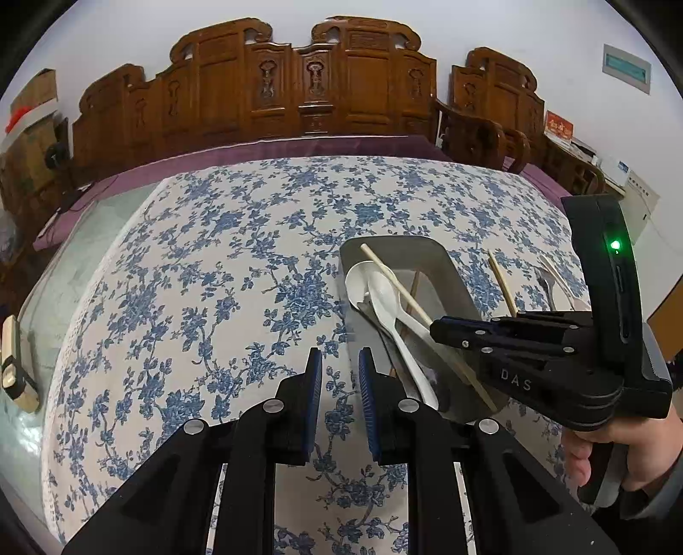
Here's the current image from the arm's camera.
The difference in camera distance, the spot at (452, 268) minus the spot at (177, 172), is -0.568 m.
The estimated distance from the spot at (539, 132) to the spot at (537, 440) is 1.782 m.
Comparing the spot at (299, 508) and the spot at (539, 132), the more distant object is the spot at (539, 132).
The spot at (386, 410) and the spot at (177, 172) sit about 1.139 m from each other.
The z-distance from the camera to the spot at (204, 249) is 0.345 m.
